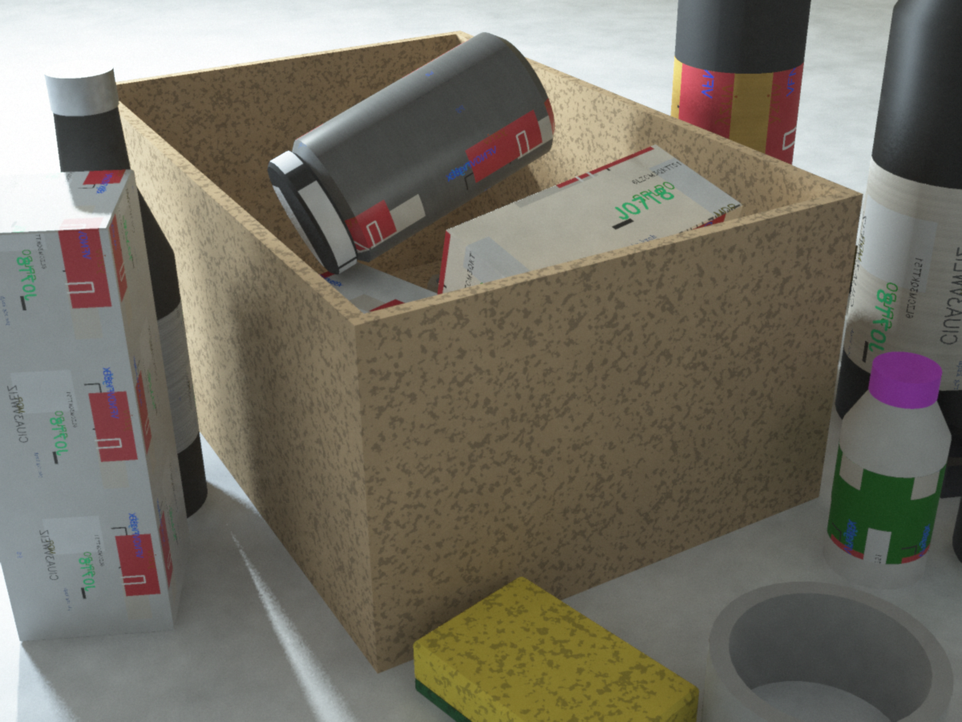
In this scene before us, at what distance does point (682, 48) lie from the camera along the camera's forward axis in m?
0.828

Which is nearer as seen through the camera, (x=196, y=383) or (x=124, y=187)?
(x=124, y=187)

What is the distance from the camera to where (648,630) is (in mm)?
557

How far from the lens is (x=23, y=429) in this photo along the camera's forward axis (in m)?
0.503

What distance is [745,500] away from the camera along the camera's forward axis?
0.618 metres

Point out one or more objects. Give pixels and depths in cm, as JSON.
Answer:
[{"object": "bottle", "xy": [888, 476], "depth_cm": 55.2}]

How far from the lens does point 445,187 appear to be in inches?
25.43

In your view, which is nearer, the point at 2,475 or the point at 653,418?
the point at 2,475

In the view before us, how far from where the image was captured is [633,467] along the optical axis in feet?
1.852

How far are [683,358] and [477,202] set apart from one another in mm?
363

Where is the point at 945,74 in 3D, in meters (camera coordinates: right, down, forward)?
(0.226, -0.139, 0.594)

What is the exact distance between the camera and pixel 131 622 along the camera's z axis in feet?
1.821

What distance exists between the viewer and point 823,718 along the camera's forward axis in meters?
0.508

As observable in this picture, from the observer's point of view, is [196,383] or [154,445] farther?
[196,383]

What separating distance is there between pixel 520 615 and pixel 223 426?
0.721 ft

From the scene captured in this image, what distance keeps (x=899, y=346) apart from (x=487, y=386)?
0.918ft

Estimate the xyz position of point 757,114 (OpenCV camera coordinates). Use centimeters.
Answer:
(18.5, -16.5, 82.0)
